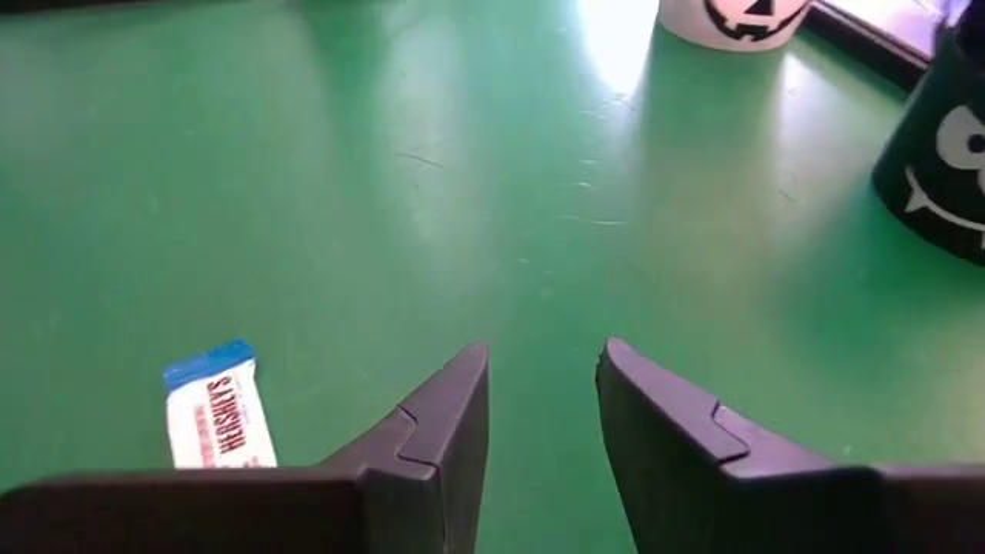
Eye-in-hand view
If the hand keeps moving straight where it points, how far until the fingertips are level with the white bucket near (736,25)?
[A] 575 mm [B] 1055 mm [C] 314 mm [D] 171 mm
C

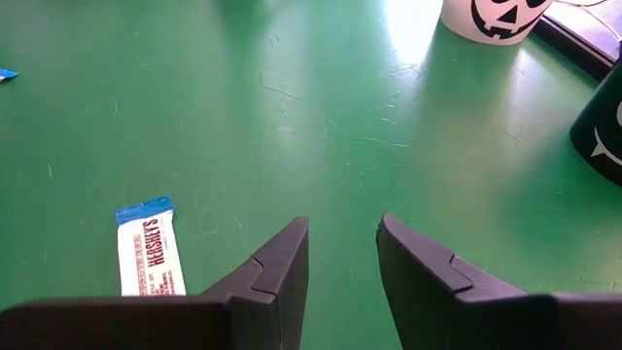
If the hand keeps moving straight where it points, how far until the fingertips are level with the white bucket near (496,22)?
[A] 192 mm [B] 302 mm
B

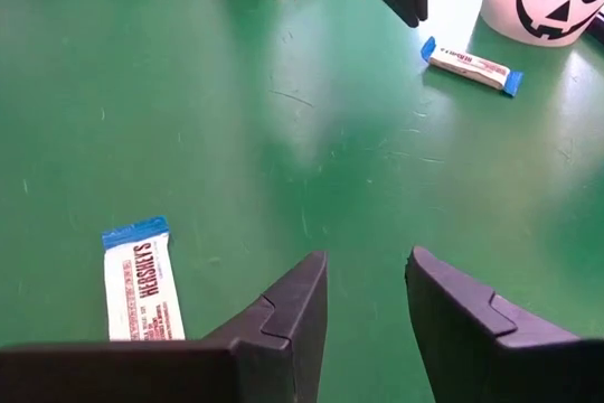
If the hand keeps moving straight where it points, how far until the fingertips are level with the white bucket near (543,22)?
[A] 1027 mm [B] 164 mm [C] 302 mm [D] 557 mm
C

